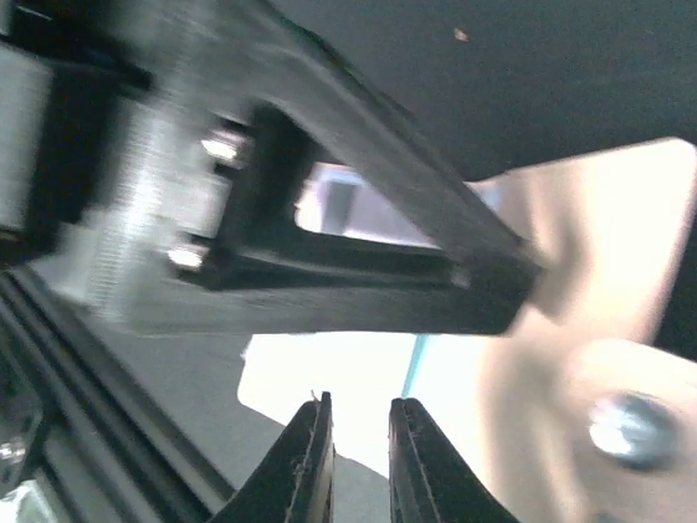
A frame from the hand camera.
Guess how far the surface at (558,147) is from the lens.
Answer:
15.3 centimetres
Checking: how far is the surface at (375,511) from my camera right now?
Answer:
16.7 centimetres
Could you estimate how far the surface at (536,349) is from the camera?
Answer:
14.3 centimetres
